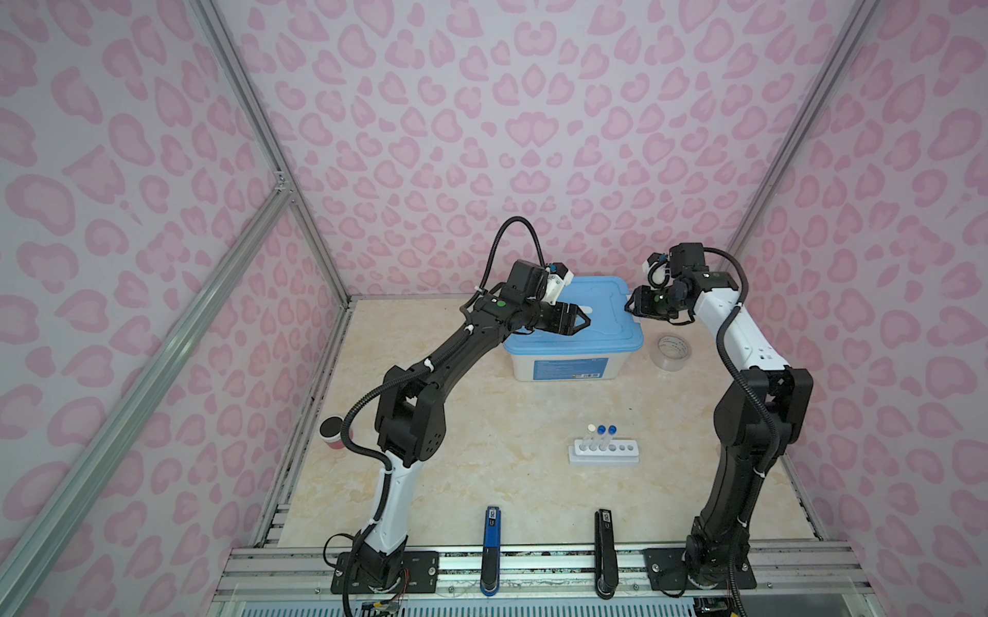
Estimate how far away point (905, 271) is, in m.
0.672
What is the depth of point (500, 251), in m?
1.137
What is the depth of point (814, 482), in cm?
86.6
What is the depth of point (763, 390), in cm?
51.9
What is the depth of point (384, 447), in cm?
58.8
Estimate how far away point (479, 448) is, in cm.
91.4
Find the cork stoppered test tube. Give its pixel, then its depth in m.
(591, 428), 0.769 m
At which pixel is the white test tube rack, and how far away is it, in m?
(619, 452), 0.858 m
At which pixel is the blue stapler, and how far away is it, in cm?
(490, 566), 70.9 cm
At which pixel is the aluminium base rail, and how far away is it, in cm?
(789, 577), 74.2 cm
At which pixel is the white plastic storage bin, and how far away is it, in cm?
(595, 366), 95.6 cm
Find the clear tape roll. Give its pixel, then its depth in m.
(671, 353), 1.081 m
